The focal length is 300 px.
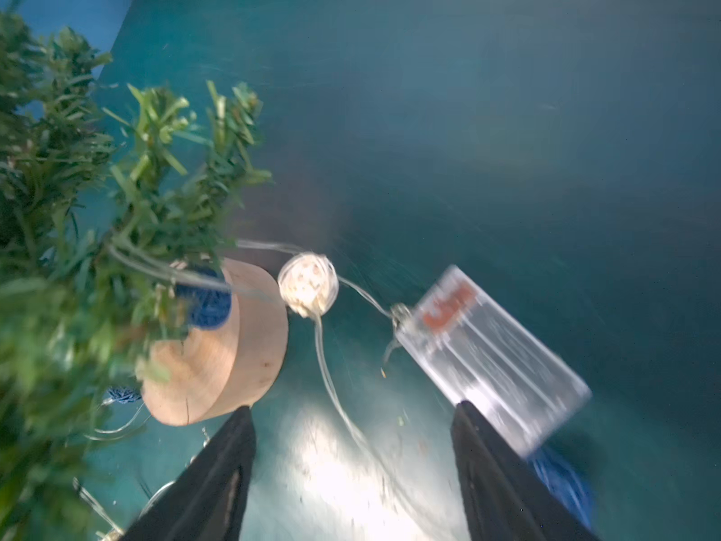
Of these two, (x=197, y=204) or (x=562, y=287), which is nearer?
(x=197, y=204)

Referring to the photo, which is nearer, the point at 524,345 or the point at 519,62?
the point at 524,345

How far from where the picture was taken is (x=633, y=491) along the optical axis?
14.3 centimetres

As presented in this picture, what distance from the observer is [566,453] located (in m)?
0.154

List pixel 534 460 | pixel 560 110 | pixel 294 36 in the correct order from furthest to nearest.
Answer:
pixel 294 36 → pixel 560 110 → pixel 534 460

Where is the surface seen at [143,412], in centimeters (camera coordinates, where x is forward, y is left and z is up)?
(27.9, 20.3, -12.3)

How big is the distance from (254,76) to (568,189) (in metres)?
0.302

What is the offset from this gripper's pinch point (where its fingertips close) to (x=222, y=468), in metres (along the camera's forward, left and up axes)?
(-0.023, 0.030, 0.002)

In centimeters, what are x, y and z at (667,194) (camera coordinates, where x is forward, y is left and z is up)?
(15.6, -15.2, 3.6)

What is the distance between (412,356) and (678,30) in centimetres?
22.0

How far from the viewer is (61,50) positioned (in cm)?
12.4

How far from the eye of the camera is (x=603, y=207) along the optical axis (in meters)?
0.166

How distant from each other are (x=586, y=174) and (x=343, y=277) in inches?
6.12

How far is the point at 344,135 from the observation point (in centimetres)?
24.4

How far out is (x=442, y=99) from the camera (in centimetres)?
21.5

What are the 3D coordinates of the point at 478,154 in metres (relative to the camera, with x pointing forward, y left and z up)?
(0.197, -0.076, 0.070)

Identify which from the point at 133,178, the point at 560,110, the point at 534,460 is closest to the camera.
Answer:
the point at 133,178

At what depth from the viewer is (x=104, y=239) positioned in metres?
0.100

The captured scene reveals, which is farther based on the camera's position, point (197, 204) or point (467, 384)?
point (467, 384)

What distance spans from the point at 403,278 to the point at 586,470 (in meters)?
0.123

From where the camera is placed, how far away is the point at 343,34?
0.266 meters

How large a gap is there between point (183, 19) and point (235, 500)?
1.774 ft

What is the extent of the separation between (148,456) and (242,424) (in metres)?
0.260

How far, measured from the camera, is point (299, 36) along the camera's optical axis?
290mm

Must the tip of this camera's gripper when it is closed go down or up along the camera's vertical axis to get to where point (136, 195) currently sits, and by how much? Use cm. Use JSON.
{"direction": "up", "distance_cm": 7.0}

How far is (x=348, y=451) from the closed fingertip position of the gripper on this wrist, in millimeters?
115

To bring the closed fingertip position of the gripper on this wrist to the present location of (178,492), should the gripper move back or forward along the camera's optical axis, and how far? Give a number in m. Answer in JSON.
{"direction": "back", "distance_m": 0.034}
